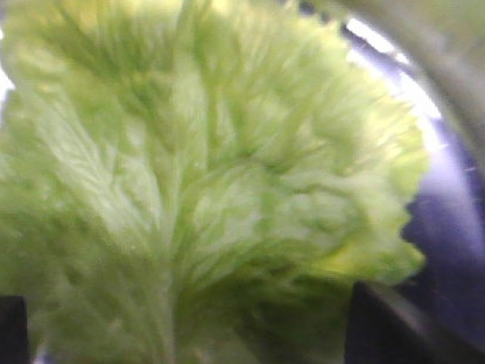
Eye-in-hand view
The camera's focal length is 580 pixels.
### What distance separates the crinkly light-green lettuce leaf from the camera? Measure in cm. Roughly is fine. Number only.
12

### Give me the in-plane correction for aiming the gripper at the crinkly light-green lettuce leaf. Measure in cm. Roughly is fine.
0 to the right / 3 up

